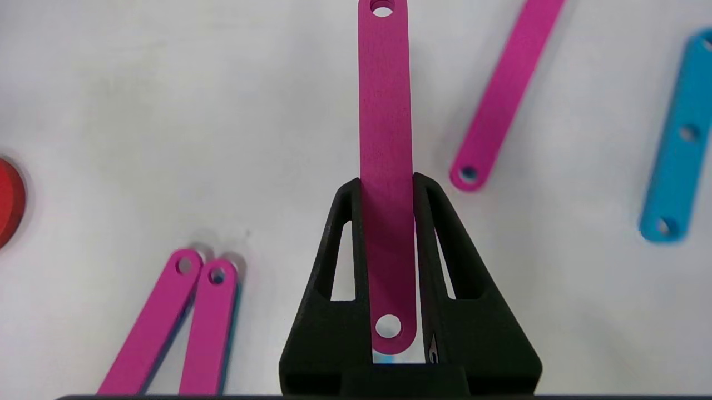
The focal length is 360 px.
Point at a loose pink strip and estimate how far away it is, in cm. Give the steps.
Location: (503, 94)
Edges: (488, 84), (521, 98)
Size in the image = sqrt((521 - 488)^2 + (98 - 84)^2) = 36 px
Actual size ≈ 1.8 cm
Distance = focal length * actual size / size in the image = 360 * 1.8 / 36 = 18.0 cm
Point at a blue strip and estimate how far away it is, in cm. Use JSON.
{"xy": [676, 144], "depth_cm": 17.9}
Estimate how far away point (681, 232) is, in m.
0.174
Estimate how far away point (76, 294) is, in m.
0.209
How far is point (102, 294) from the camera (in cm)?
20.7
